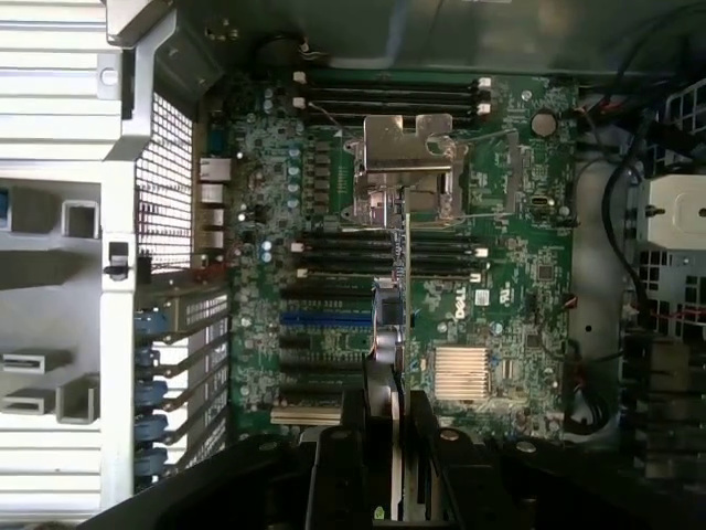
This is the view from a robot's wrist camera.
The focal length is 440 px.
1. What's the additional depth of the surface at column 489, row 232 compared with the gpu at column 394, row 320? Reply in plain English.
Behind the gpu at column 394, row 320, at a greater camera distance, sits the surface at column 489, row 232, by 0.214 m.
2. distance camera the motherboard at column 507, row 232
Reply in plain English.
The distance from the camera to the motherboard at column 507, row 232 is 0.359 m.
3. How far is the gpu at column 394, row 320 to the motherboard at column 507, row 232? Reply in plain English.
Between the gpu at column 394, row 320 and the motherboard at column 507, row 232, the distance is 0.248 m.
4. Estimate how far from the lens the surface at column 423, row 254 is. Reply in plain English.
Measured from the camera, the surface at column 423, row 254 is 0.356 m away.
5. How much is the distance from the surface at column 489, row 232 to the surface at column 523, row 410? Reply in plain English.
The vector from the surface at column 489, row 232 to the surface at column 523, row 410 has a length of 0.152 m.
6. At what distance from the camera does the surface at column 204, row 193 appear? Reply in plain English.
Judging by eye, the surface at column 204, row 193 is 0.331 m from the camera.
